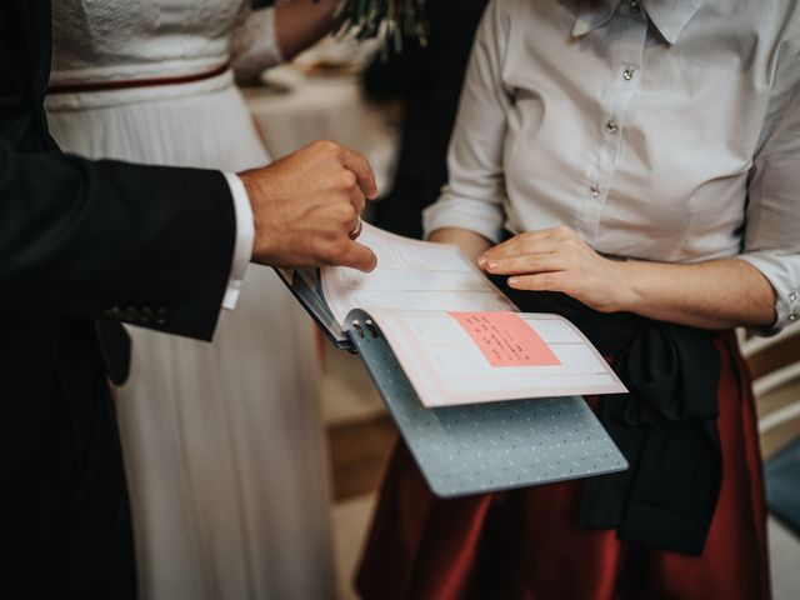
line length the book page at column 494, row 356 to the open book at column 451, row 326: 3.7 cm
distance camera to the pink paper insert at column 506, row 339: 66.3 cm
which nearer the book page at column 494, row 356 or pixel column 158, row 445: the book page at column 494, row 356
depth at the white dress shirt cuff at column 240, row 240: 65.4 cm
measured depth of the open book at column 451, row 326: 65.9 cm
